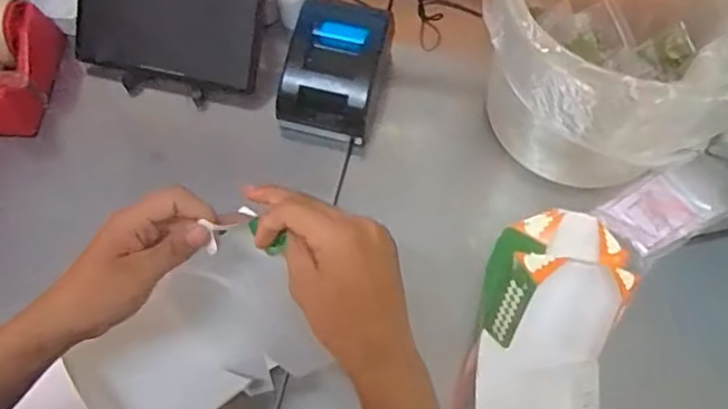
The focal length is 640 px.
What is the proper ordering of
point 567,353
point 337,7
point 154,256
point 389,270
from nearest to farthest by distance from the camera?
1. point 389,270
2. point 154,256
3. point 567,353
4. point 337,7

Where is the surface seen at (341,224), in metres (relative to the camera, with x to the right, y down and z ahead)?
(-0.015, 0.013, 0.419)

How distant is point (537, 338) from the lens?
618 millimetres

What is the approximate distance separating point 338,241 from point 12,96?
563 millimetres

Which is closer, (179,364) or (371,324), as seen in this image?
(371,324)

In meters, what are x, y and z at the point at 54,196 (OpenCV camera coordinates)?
(-0.440, -0.012, 0.891)

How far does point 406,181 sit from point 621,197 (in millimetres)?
313

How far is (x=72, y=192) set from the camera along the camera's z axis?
89.9cm

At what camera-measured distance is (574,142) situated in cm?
64.0

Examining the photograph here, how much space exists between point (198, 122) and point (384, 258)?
0.593 m

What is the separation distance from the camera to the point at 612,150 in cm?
63.6

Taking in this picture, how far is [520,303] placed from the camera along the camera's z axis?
1.853 feet

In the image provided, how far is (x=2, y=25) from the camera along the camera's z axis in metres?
0.774

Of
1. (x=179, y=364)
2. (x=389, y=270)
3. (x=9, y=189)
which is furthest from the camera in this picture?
(x=9, y=189)

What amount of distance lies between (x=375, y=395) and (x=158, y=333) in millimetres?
212

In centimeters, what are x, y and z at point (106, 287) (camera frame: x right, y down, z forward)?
(-18.4, 5.9, 45.1)

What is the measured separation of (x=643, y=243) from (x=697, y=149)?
0.112 meters

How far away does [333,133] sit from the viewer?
77.8cm

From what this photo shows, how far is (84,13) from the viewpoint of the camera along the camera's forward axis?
0.793 meters

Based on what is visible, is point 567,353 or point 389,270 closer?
point 389,270

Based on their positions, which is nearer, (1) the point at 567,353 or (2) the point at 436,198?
(1) the point at 567,353

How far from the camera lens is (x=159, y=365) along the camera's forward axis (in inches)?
21.08

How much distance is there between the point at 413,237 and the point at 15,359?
55.9 centimetres
